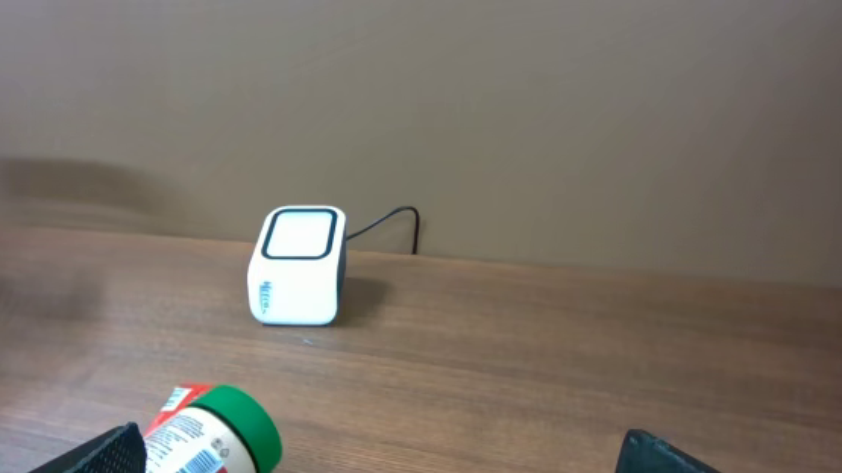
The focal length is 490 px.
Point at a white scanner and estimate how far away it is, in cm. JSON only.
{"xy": [296, 272], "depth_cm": 47.7}
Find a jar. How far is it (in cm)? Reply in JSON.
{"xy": [214, 446], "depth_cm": 26.7}
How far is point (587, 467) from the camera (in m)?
0.325
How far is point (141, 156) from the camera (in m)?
0.698
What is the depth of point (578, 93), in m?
0.525
